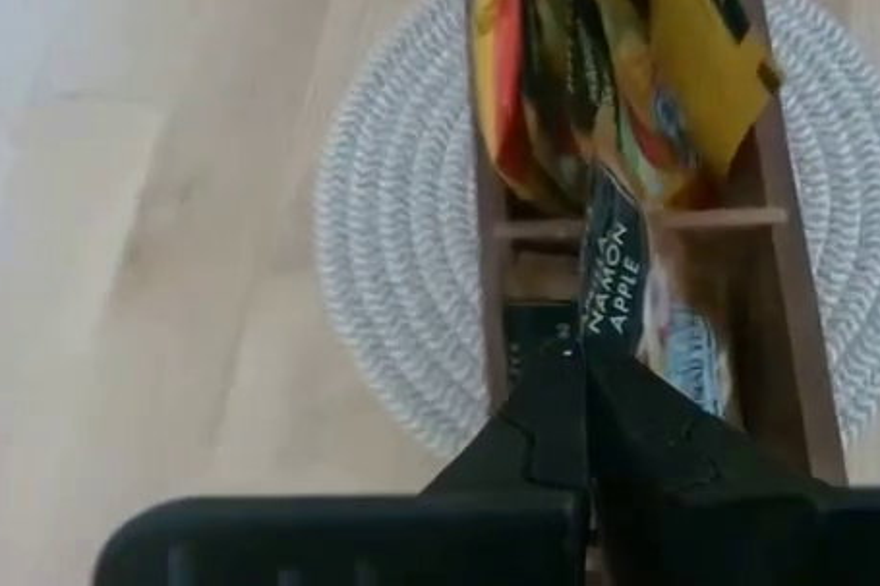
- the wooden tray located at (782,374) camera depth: 14.5 cm
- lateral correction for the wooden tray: Right
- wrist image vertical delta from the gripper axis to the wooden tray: 2.2 cm down
